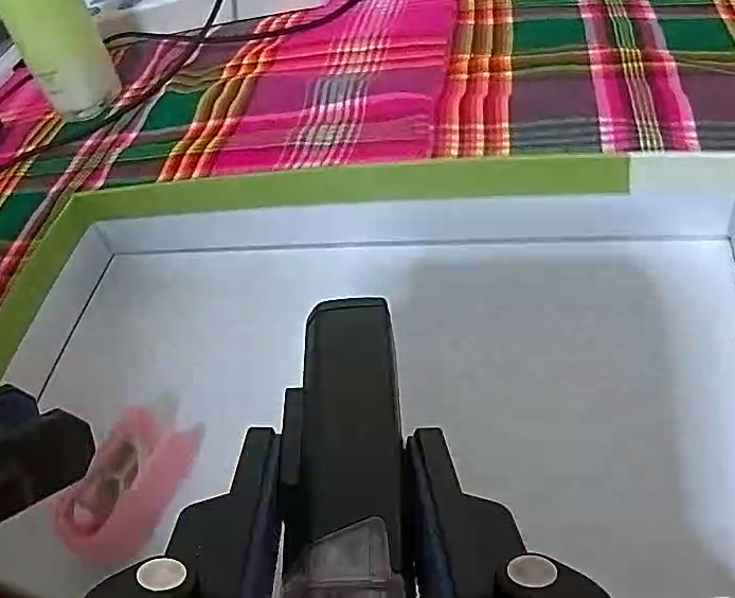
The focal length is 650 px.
Range to pixel (583, 49) (millimeters)? Format: JSON Answer: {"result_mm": 275}
If you stretched a string from pixel (105, 29) straight to pixel (105, 294), how long would it be (millimeters)? Format: JSON Answer: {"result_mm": 274}
Work out which of pixel (232, 460) and pixel (131, 10) is closer to the camera. Format: JSON Answer: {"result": "pixel (232, 460)"}
Quick one: depth of pixel (105, 29) (millimeters)? Format: JSON Answer: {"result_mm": 419}
How far apart are pixel (583, 49) and pixel (232, 460) in real space, point to point (millimeters)? Format: JSON Answer: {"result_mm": 233}
